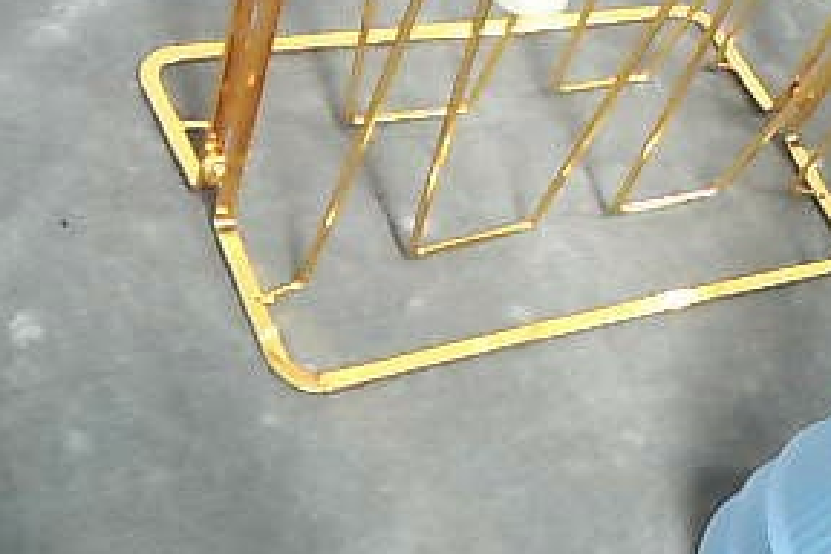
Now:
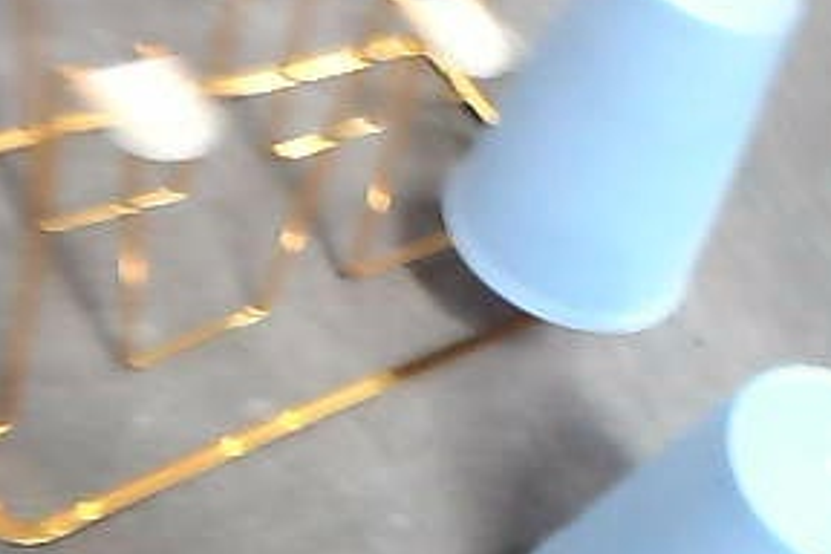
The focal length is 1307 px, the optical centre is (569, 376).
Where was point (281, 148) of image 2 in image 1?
[564, 86]
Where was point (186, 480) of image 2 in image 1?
[452, 361]
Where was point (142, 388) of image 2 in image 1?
[419, 276]
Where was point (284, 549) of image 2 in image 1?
[529, 441]
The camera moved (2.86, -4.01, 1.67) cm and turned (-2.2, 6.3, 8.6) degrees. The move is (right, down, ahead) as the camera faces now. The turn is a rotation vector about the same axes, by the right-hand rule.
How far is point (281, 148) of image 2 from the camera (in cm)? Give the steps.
Same point in image 1: (564, 86)
Lens distortion: small
Corrected for the turn = (564, 86) rotated by (2.2, -6.3, -8.6) degrees = (371, 45)
Disparity in y = 45 - 148 = -103 px
Pixels from centre = 45 - 376 = -331 px
Depth = (focal length * move down - pixels from centre * move ahead) / disparity = (1307 * (-4.01) - (-331) * 1.67) / (-103) = (-5241.07 - (-552.77)) / (-103) = -4688.3 / (-103) = 45.5 cm
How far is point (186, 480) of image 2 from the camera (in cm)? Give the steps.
Same point in image 1: (452, 361)
Lens distortion: small
Corrected for the turn = (452, 361) rotated by (2.2, -6.3, -8.6) degrees = (301, 339)
Disparity in y = 339 - 480 = -141 px
Pixels from centre = 339 - 376 = -37 px
Depth = (focal length * move down - pixels from centre * move ahead) / disparity = (1307 * (-4.01) - (-37) * 1.67) / (-141) = (-5241.07 - (-61.79)) / (-141) = -5179.28 / (-141) = 36.7 cm
